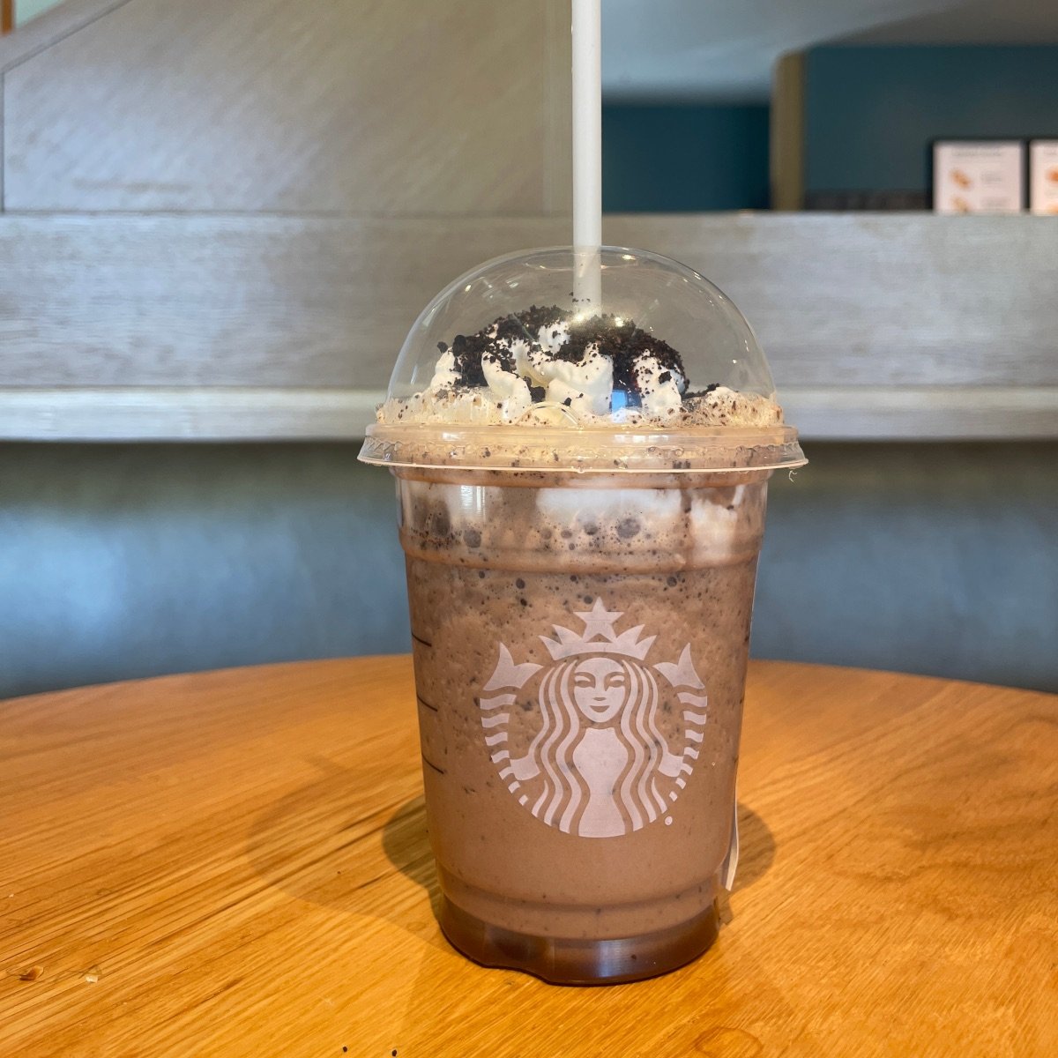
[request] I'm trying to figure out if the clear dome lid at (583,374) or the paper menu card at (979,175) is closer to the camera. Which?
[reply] the clear dome lid
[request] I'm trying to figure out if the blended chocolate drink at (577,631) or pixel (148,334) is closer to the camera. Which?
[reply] the blended chocolate drink at (577,631)
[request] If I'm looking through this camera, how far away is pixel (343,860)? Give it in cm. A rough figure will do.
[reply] 41 cm
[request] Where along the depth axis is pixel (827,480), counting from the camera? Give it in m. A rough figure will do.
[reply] 0.86 m
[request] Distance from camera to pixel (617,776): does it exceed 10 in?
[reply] yes
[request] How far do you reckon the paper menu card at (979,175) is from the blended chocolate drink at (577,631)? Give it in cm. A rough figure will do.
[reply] 299 cm
